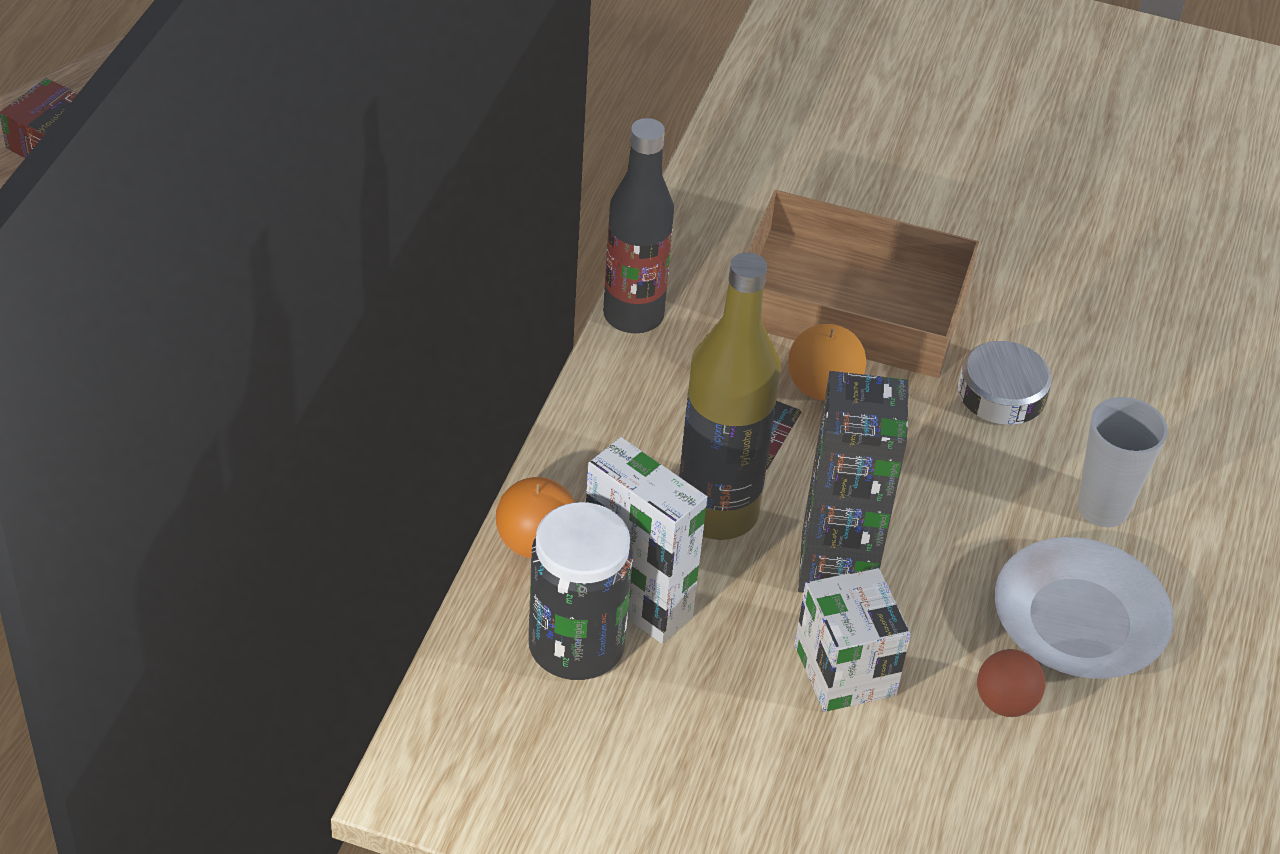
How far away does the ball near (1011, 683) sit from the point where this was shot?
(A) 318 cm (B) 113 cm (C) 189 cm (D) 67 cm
(C) 189 cm

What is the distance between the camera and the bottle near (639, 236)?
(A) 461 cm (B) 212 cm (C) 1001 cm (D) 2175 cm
(B) 212 cm

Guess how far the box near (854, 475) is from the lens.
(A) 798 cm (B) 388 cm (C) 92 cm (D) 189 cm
(D) 189 cm

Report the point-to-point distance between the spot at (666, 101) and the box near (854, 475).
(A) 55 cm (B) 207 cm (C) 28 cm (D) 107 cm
(B) 207 cm

